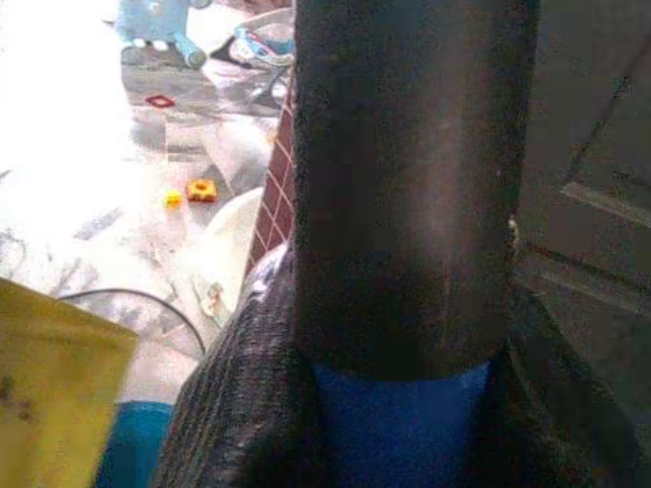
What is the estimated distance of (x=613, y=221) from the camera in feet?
1.859

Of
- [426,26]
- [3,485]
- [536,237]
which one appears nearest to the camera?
[426,26]

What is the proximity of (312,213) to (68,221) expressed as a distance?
4.102 ft

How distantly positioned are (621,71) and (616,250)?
0.193 metres

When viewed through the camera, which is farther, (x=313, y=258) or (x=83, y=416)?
(x=83, y=416)

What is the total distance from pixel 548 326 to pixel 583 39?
1.658 feet

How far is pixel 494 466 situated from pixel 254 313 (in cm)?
3.2

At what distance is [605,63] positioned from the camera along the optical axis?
49.0 cm

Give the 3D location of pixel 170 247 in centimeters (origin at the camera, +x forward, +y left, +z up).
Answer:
(119.7, 33.7, -0.7)

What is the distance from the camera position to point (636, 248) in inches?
22.68

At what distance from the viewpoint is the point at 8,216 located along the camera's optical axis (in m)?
1.148

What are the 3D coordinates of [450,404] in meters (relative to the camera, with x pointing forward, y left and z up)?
(0.061, -0.014, -0.018)

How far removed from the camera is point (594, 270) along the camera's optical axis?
0.603m

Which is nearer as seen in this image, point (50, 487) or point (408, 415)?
point (408, 415)

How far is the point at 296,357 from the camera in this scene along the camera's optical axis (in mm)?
64

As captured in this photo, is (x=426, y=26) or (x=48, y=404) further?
(x=48, y=404)

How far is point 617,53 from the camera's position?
0.484 m

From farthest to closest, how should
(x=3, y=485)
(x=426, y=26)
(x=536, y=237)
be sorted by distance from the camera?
(x=536, y=237) > (x=3, y=485) > (x=426, y=26)

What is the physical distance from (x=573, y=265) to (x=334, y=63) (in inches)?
24.21

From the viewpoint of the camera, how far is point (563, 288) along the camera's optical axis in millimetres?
625

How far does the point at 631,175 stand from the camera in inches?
21.14

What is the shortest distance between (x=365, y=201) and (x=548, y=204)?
0.570 meters

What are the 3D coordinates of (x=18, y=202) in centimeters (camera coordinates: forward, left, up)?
(118.7, 66.4, 8.9)
